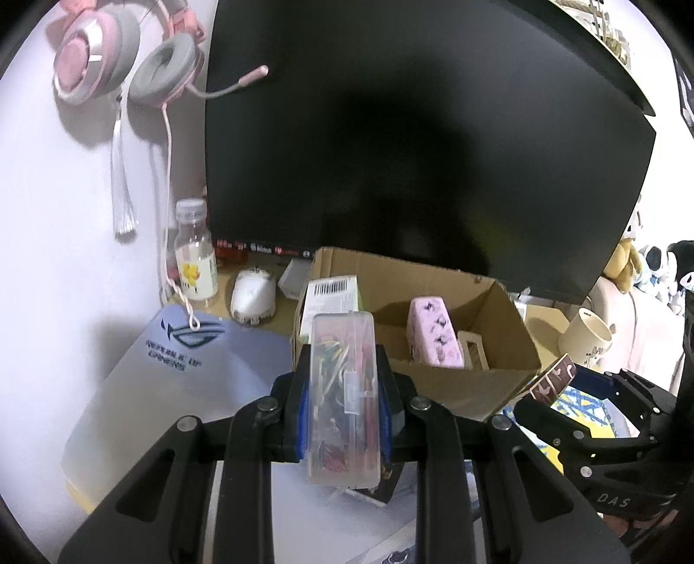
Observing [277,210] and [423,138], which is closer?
[423,138]

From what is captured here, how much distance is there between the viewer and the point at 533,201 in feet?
0.82

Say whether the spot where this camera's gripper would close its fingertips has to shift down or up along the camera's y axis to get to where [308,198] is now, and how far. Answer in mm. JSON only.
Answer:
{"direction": "up", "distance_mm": 124}

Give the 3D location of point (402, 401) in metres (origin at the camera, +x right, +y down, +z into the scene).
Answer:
(0.020, 0.039, 0.081)

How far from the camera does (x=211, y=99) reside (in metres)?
0.20

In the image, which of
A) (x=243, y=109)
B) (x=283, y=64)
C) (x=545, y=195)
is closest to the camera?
(x=283, y=64)

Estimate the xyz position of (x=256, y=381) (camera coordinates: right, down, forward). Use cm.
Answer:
(-9.2, 10.4, 26.3)

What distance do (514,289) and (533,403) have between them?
0.858 feet

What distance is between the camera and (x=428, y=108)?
7.99 inches

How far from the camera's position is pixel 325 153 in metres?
0.24

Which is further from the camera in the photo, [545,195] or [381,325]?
[381,325]

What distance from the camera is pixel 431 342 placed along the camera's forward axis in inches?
9.87

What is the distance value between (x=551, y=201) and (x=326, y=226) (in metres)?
0.28

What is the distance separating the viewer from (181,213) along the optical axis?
0.27 meters

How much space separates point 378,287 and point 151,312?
34.3 centimetres

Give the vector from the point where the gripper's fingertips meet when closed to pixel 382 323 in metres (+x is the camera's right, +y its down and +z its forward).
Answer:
(0.055, 0.020, 0.233)

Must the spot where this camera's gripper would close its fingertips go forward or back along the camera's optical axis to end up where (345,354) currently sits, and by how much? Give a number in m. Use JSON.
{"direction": "back", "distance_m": 0.029}

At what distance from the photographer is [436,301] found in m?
0.30

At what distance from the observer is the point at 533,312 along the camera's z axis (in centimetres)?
46.5

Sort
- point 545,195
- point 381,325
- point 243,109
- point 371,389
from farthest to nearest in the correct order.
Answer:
point 381,325 → point 545,195 → point 243,109 → point 371,389

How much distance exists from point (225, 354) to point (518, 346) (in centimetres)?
32.7

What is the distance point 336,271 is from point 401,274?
3.03 inches

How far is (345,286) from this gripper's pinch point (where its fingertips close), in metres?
0.11

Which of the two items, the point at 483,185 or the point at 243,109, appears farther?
the point at 483,185

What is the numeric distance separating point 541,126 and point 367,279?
281 mm

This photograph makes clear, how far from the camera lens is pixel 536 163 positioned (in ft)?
0.72

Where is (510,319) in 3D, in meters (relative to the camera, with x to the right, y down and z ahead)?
(0.194, 0.042, 0.263)
